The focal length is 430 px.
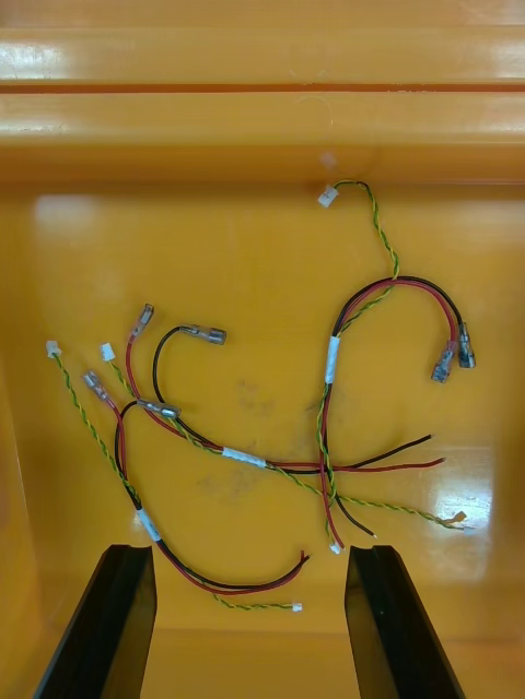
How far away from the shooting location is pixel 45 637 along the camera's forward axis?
26.4 centimetres

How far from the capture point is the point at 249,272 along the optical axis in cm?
20.5

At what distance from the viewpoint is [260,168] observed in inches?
6.52

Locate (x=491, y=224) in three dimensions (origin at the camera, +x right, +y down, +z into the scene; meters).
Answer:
(0.110, -0.057, 0.197)

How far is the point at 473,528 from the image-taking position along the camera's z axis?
242 mm

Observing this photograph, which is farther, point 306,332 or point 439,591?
point 439,591

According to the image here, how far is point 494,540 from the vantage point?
0.244 m

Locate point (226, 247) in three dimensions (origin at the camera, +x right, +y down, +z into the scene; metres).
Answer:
(-0.012, -0.048, 0.202)

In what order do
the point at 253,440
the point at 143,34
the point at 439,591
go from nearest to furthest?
1. the point at 143,34
2. the point at 253,440
3. the point at 439,591

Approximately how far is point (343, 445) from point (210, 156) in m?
0.156

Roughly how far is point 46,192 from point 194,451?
0.479ft

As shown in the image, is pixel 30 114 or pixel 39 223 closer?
pixel 30 114

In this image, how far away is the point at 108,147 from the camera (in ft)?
0.445

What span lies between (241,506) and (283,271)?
0.131 metres

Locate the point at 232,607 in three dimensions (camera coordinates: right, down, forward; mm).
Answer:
(-13, 157, 260)

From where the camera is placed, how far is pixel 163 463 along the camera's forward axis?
23.4 cm

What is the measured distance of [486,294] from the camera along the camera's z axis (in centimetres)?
20.5

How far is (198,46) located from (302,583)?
266mm

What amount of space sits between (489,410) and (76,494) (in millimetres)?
228

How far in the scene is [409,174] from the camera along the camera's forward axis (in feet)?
0.578

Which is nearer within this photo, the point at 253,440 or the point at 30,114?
the point at 30,114

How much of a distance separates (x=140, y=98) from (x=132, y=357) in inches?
4.81

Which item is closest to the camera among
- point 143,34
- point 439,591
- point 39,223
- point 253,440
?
point 143,34
